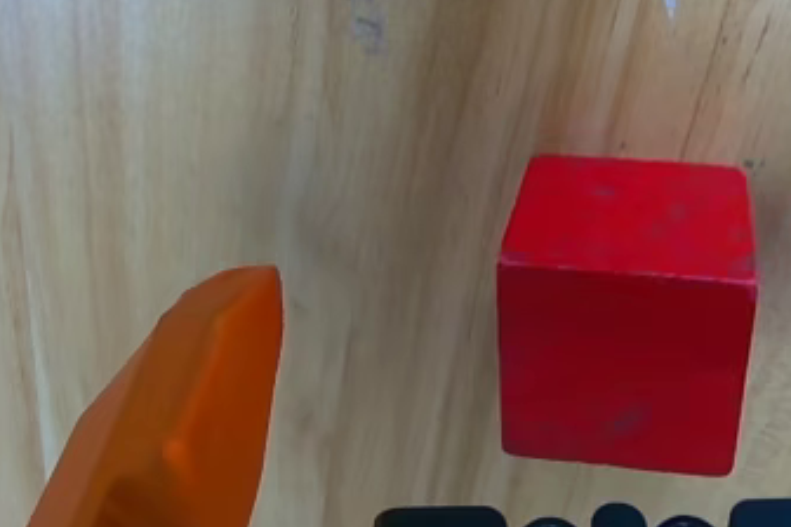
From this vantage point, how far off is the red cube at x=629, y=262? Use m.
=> 0.141 m or so.
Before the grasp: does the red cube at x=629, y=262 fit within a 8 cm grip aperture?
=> Yes
